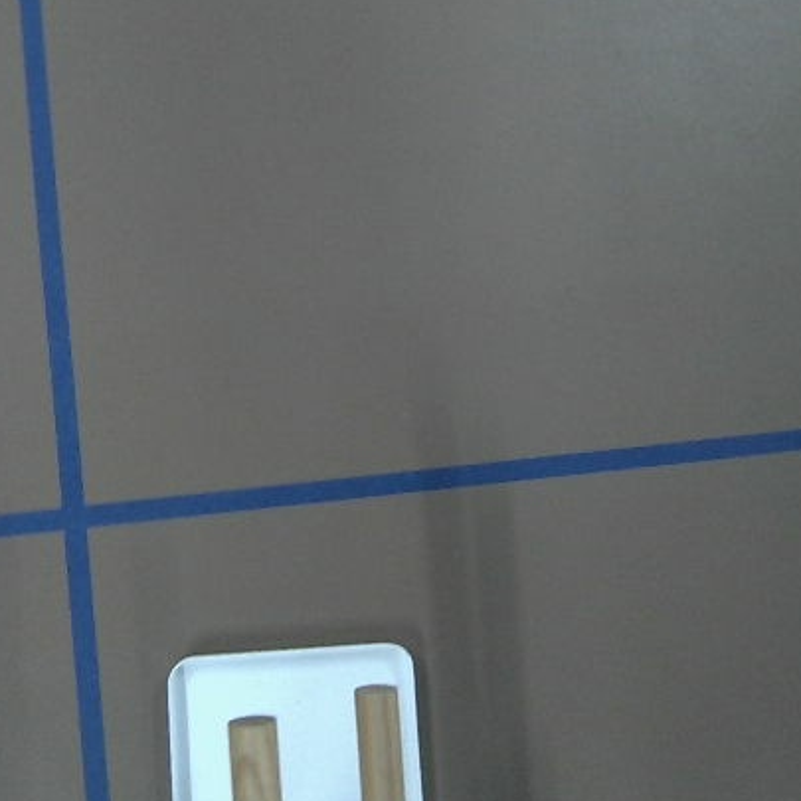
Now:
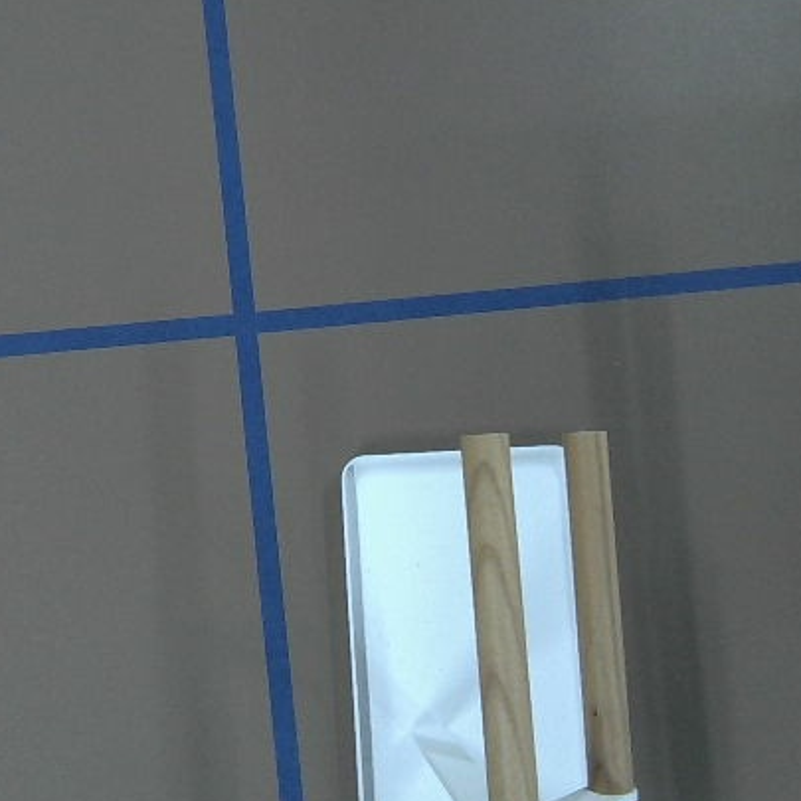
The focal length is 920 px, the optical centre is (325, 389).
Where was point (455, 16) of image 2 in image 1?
[296, 197]
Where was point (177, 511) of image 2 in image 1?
[0, 717]
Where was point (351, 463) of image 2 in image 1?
[179, 665]
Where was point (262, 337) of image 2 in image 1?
[91, 532]
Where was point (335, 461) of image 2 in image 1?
[164, 662]
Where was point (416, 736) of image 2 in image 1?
out of view
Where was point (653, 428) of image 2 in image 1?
[491, 620]
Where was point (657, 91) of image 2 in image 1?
[499, 273]
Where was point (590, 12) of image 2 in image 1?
[433, 192]
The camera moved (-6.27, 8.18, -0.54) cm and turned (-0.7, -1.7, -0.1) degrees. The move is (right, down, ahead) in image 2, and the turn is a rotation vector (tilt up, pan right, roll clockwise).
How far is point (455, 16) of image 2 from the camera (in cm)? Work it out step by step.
Match in image 1: (296, 197)
Lens distortion: small
With the camera's turn undone = (296, 197) rotated by (0.7, 1.7, 0.1) degrees = (324, 185)
Shift in y = 185 - 16 = 169 px
Pixels from centre = 185 - 389 = -204 px
Depth = (focal length · move down - pixels from centre · move ahead) / shift = (920 · 8.18 - (-204) · (-0.54)) / 169 = (7525.6 - 110.16) / 169 = 7415.44 / 169 = 43.9 cm
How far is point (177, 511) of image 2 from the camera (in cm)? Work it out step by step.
Match in image 1: (0, 717)
Lens distortion: small
With the camera's turn undone = (0, 717) rotated by (0.7, 1.7, 0.1) degrees = (31, 701)
Shift in y = 701 - 511 = 190 px
Pixels from centre = 701 - 389 = 312 px
Depth = (focal length · move down - pixels from centre · move ahead) / shift = (920 · 8.18 - 312 · (-0.54)) / 190 = (7525.6 - (-168.48)) / 190 = 7694.08 / 190 = 40.5 cm
